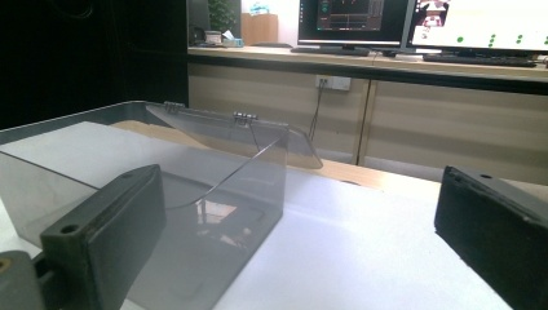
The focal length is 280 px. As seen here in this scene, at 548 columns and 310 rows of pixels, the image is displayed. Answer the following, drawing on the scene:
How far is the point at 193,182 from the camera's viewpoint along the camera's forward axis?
0.37 meters

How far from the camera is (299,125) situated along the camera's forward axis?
156.5 centimetres

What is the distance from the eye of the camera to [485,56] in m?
1.35

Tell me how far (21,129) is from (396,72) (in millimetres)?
1002

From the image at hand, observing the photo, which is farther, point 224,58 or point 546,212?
point 224,58

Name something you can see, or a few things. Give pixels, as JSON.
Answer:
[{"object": "counter", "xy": [362, 61]}]

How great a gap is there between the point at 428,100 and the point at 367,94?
0.27 meters

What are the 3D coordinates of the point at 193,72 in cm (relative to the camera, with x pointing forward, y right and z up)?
(171.7, -48.9, 50.6)

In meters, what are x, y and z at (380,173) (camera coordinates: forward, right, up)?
(0.455, 0.175, -0.030)

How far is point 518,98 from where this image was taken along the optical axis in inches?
44.69

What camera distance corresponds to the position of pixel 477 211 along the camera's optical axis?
0.239 feet

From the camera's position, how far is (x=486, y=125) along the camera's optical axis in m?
1.22

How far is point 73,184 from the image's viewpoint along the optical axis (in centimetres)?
18.6

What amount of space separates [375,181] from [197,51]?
1.28m

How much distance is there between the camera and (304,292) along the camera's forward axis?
0.722 ft

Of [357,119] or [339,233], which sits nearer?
[339,233]

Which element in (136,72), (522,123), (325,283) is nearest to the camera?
(325,283)

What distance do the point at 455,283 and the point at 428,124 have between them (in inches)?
49.54
